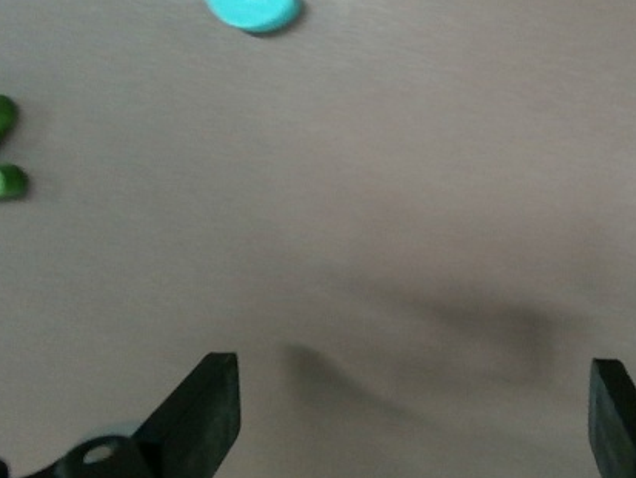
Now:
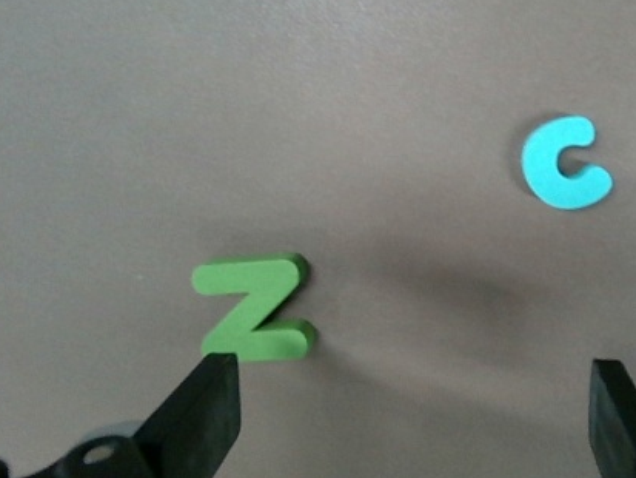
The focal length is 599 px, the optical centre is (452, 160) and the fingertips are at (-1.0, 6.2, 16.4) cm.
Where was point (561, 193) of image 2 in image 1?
[239, 11]
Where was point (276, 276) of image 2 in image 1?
out of view
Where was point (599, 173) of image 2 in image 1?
out of view
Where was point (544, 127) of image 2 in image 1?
out of view
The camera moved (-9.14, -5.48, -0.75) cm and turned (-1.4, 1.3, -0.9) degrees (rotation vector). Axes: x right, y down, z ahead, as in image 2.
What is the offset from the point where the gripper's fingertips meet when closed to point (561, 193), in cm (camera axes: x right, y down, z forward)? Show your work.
Match in image 1: (239, 11)
Lens distortion: small
With the camera's turn undone = (239, 11) rotated by (1.4, -1.3, 0.9) degrees = (225, -9)
Shift in x = 225 - 561 = -336 px
Pixels from centre = 225 - 452 = -227 px
Depth = (focal length * move right - pixels from centre * move ahead) / shift = (599 * (-9.14) - (-227) * (-0.75)) / (-336) = (-5474.86 - 170.25) / (-336) = -5645.11 / (-336) = 16.8 cm
Right of the camera = (x - centre x) * depth / focal length = (561 - 452) * 16.8 / 599 = 3.1 cm
Down from the camera = (y - centre y) * depth / focal length = (193 - 160) * 16.8 / 599 = 0.9 cm
From the fingertips = (right, down, depth) - fingertips = (3.1, 0.9, 16.8) - (-1.0, 6.2, 16.4) = (4.1, -5.3, 0.4) cm
If I closed now, would that point be between the fingertips? no
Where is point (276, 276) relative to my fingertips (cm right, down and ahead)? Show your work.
Match in image 1: out of view, so can't triangulate
Estimated depth ~ 17.0 cm
Right of the camera = (x - centre x) * depth / focal length = (276 - 452) * 17.0 / 599 = -5.0 cm
Down from the camera = (y - centre y) * depth / focal length = (276 - 160) * 17.0 / 599 = 3.3 cm
From the fingertips = (right, down, depth) - fingertips = (-5.0, 3.3, 17.0) - (-1.0, 6.2, 16.4) = (-4.0, -2.9, 0.6) cm
If I closed now, would that point be between the fingertips? no
